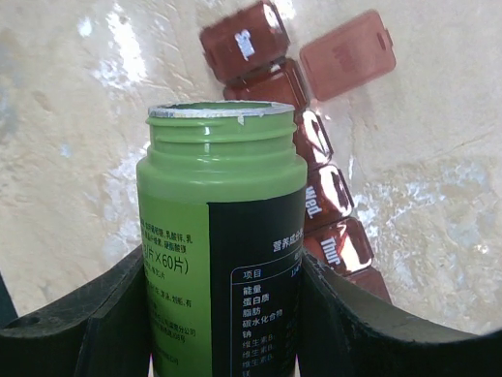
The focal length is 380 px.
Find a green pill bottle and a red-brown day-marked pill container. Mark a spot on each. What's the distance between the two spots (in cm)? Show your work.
Green pill bottle: at (221, 174), depth ≈ 9.0 cm
Red-brown day-marked pill container: at (250, 39), depth ≈ 18.2 cm
Gap across the image ≈ 7.4 cm
Depth gap = 18.2 - 9.0 = 9.2 cm
Distance = √(gap across the image² + depth gap²) = √(7.4² + 9.2²) = 11.8 cm
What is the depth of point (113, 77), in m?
0.21
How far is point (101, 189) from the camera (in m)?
0.23
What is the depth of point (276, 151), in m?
0.10
